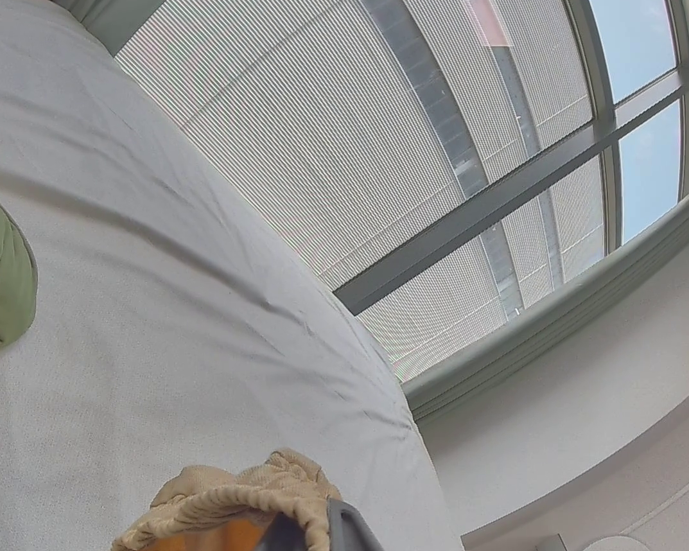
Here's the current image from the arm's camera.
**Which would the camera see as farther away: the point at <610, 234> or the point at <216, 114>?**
The point at <610, 234>.

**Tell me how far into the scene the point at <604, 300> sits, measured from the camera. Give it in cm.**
181 cm.

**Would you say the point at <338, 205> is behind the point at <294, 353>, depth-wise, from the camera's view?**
Yep.

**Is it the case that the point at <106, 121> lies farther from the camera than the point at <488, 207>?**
Nope.

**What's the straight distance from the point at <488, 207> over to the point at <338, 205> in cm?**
68 cm.

